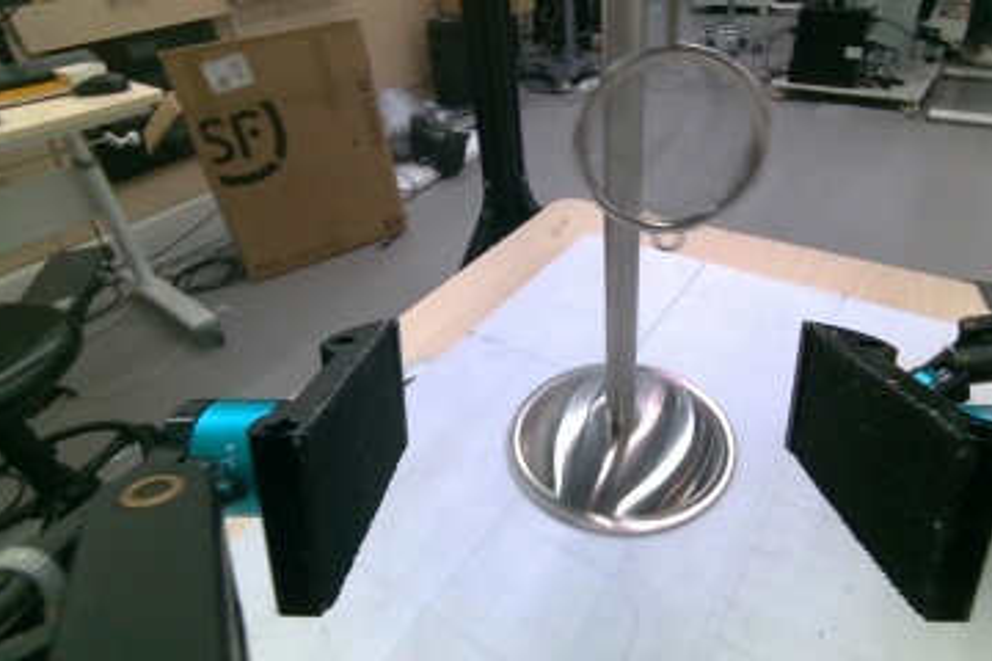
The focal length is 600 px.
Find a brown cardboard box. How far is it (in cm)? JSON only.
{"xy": [274, 92], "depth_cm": 157.8}
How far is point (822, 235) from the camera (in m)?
1.81
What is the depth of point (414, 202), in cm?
219.3
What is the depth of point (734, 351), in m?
0.46
